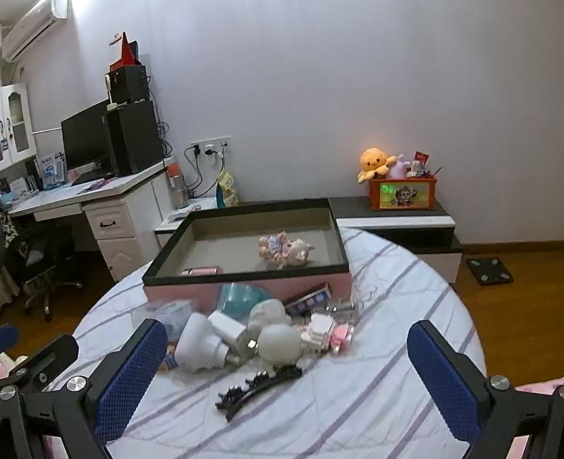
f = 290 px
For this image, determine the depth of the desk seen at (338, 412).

Approx. 22 cm.

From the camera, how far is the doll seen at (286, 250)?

Approx. 43 cm.

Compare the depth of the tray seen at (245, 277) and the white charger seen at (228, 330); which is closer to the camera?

The white charger.

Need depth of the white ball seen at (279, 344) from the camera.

Approx. 28 cm.

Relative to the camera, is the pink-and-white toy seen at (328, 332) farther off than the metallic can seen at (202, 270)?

Nope.

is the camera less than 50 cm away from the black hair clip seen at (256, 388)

Yep.

